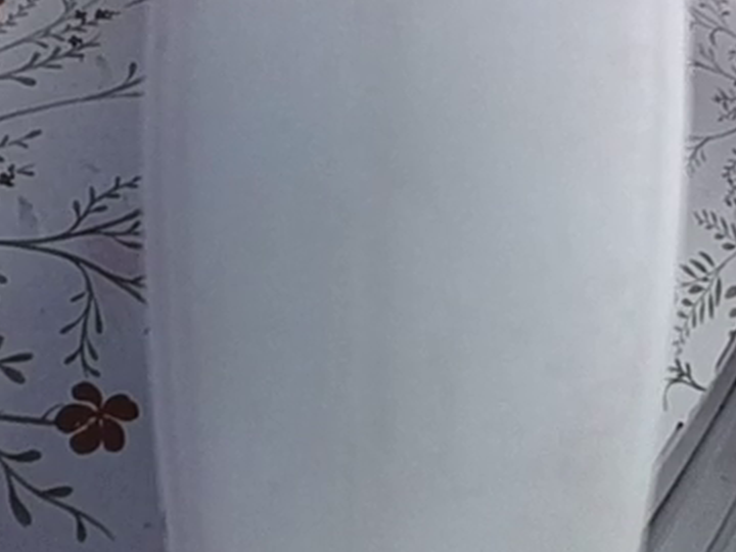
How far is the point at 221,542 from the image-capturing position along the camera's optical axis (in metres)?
0.04

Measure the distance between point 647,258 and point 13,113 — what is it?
17.4 cm

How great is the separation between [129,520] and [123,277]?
0.06 m

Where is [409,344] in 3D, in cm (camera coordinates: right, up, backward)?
(0.2, -0.4, -4.1)

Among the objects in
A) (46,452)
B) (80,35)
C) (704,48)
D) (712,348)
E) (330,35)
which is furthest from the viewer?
(704,48)

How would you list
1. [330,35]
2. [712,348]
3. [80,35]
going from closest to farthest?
[330,35], [80,35], [712,348]

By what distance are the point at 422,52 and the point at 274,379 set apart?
21mm

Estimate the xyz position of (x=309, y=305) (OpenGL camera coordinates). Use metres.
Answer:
(-0.003, -0.002, -0.041)

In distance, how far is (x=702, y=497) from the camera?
21.9 centimetres

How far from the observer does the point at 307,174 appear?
39mm

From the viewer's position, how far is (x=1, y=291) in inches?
5.99

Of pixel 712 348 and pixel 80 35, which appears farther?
pixel 712 348

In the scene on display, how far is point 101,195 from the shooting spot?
0.560 feet

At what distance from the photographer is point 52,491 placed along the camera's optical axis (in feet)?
0.47

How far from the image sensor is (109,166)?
174 mm

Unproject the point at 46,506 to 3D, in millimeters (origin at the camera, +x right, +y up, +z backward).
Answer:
(-73, -52, -141)

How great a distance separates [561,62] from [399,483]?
0.03 metres

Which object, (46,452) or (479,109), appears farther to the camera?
(46,452)

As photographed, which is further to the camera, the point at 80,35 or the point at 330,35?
the point at 80,35

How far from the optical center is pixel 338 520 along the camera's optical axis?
1.68 inches

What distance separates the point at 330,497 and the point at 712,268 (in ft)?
0.87

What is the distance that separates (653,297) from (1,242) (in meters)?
0.16

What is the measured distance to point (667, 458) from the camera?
0.22m
